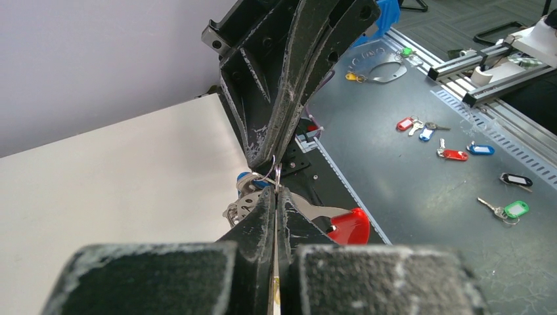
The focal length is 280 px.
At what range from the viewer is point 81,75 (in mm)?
670

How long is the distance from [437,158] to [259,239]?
599mm

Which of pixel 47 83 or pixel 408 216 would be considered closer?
pixel 408 216

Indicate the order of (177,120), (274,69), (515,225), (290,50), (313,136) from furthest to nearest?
(177,120)
(313,136)
(515,225)
(274,69)
(290,50)

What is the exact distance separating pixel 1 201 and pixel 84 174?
0.163 m

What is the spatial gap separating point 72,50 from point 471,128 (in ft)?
2.985

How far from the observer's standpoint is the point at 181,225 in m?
0.527

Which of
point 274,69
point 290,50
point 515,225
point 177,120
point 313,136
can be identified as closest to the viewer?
point 290,50

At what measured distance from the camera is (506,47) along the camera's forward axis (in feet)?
2.534

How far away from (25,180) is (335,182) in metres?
0.677

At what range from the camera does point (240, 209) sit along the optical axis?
162 millimetres

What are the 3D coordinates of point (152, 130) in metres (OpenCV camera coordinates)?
(-0.317, -0.070, 0.697)

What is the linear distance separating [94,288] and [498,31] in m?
3.182

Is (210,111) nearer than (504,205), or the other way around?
(504,205)

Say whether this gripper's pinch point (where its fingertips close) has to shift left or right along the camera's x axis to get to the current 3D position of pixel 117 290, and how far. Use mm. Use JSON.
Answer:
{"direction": "left", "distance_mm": 16}

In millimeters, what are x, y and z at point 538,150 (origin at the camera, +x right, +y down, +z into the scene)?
(529, -16, 573)

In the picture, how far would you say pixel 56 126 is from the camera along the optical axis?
73.1 centimetres

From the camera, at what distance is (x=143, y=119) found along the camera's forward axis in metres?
0.722

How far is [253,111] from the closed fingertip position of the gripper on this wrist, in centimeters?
5.3

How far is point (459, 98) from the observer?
68.8 cm

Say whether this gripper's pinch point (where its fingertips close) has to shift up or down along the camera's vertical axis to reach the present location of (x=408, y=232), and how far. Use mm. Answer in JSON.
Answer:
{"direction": "down", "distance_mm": 110}

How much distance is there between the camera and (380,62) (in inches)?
31.67

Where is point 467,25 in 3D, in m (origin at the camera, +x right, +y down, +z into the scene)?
(1.656, -1.175, 2.462)

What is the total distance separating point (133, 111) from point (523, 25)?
3.136m

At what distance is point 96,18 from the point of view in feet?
1.976

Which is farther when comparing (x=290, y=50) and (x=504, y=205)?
(x=504, y=205)

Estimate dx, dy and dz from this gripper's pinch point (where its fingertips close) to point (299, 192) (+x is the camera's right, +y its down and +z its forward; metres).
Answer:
(0.039, 0.049, 0.401)
